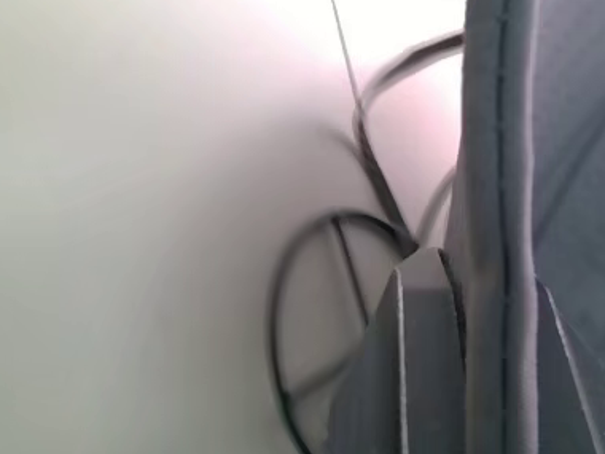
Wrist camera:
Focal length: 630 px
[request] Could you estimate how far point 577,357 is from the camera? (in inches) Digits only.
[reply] 2.7
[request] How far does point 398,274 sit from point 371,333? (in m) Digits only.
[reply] 0.009
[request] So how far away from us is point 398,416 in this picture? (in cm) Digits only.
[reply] 6.4
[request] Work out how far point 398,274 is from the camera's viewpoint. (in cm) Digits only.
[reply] 7.9
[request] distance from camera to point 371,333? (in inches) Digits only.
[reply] 3.0
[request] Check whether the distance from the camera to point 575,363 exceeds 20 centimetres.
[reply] No.
